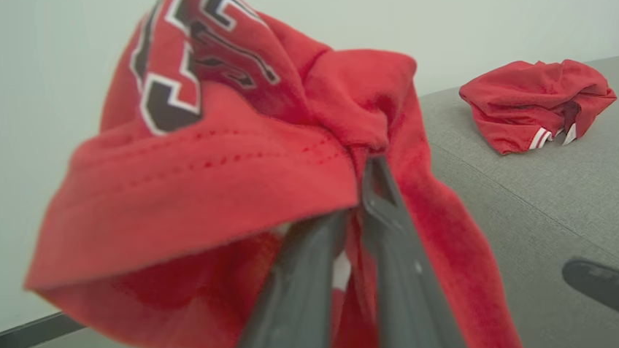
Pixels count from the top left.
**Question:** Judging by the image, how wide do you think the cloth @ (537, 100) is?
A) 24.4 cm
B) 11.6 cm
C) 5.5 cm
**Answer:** B

